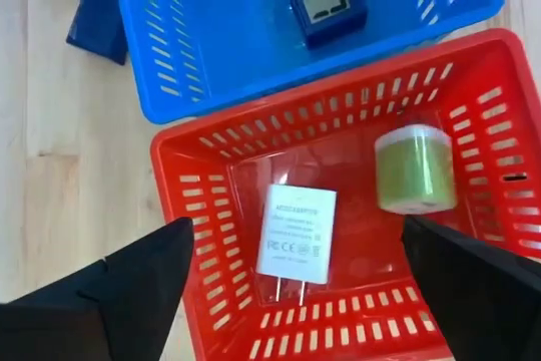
(1) Cropping slivers off the image's upper edge, which object is lost sooner, the pale green plug or the white charger?
Solution: the pale green plug
(2) Suppose an object were set at the exact midpoint of the pale green plug and the white charger. Would it show up right of the pale green plug in the image?
Solution: no
(3) In this photo, which edge of the white charger faces toward the pale green plug: right or left?
Solution: right
(4) If you index the photo as a matrix with rows counted from the top, does the white charger sit in an earlier row than the pale green plug?
Solution: no
